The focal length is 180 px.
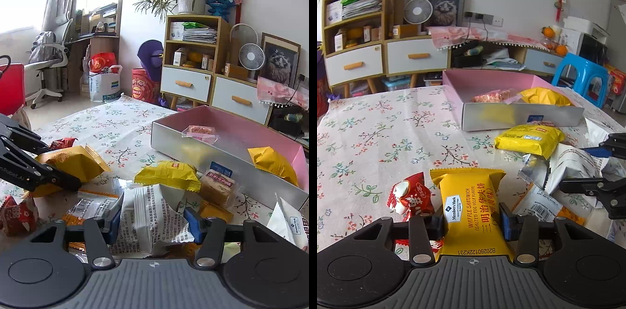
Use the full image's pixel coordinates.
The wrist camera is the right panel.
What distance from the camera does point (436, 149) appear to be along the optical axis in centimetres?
23.3

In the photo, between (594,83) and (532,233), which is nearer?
(532,233)

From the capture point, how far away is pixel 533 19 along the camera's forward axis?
1119 mm

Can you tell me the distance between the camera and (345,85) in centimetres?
84.4

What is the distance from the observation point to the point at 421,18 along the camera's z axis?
819 mm

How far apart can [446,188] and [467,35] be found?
1071 millimetres

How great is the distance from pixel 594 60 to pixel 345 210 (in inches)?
75.58

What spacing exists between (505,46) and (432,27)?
52.6 cm

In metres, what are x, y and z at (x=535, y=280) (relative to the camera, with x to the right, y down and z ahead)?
(0.021, 0.041, 0.045)

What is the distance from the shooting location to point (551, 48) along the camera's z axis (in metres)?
1.226

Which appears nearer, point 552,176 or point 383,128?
point 552,176

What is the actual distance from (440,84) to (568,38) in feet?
3.887

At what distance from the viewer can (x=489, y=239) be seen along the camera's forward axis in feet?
0.322

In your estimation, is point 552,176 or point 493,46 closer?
point 552,176

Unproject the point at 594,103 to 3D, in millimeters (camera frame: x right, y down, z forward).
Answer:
(951, -412, 1098)

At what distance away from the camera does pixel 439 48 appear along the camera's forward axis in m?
0.892

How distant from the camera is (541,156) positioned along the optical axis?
0.198 m
